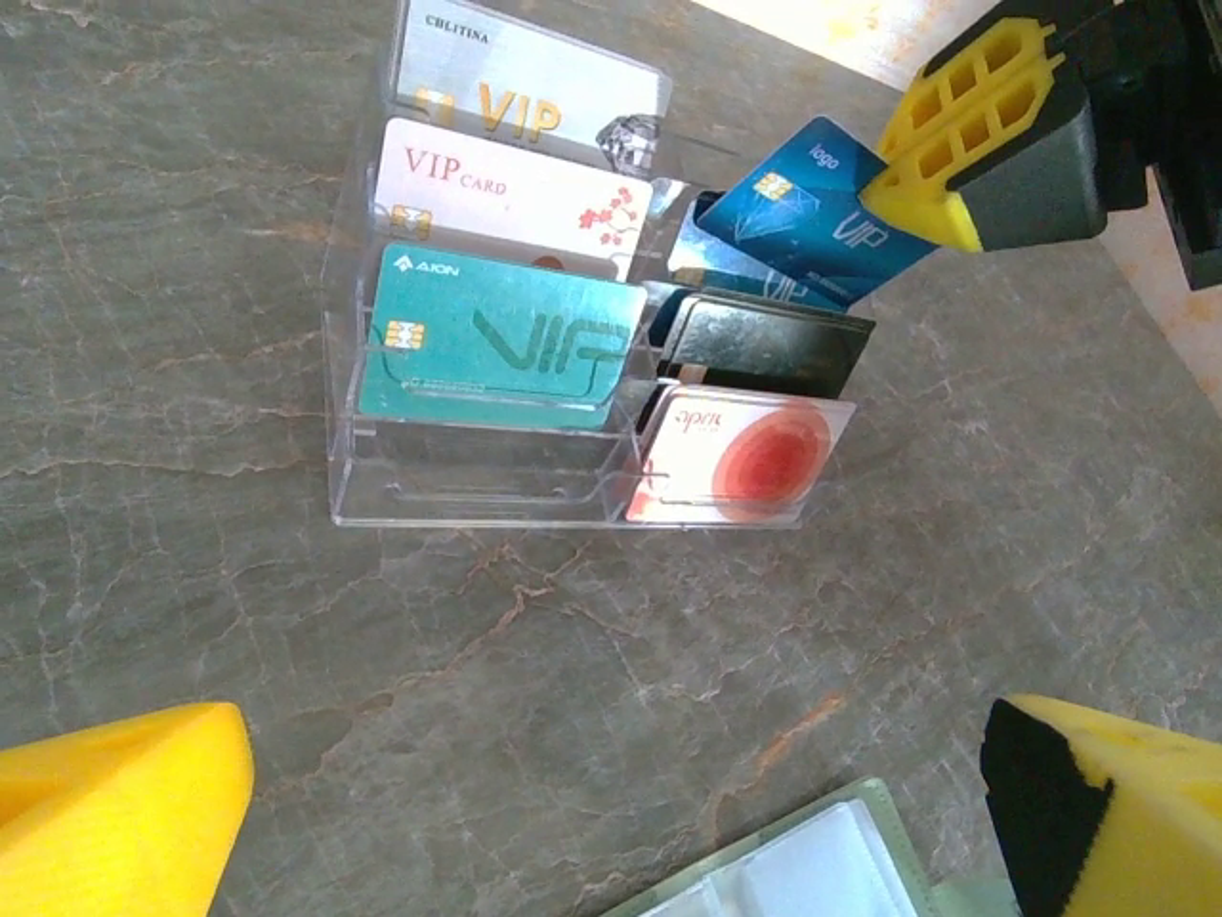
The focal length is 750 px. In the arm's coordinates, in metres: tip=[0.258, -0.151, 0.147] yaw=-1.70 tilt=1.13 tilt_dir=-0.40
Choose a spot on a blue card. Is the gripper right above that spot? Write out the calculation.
Blue card: at (795, 214)
Going straight down, the gripper lands at: (365, 862)
Error right in the image ~ 0.085 m
Error up in the image ~ 0.183 m
Image right, in the arm's axes = (cos(yaw), sin(yaw)) = (cos(-1.70), sin(-1.70)) = (-0.129, -0.992)
Image up, in the arm's axes = (-sin(yaw), cos(yaw)) = (0.992, -0.129)
Move = error right * image right + error up * image up = 0.085 * (-0.129, -0.992) + 0.183 * (0.992, -0.129) = (0.171, -0.108) m
New position = tip + move = (0.258, -0.151) + (0.171, -0.108) = (0.429, -0.259) m
Distance to move = sqrt(0.171**2 + (-0.108)**2) = 0.202 m
Lined up (within 0.02 m)? 0.202 >= 0.02, so no
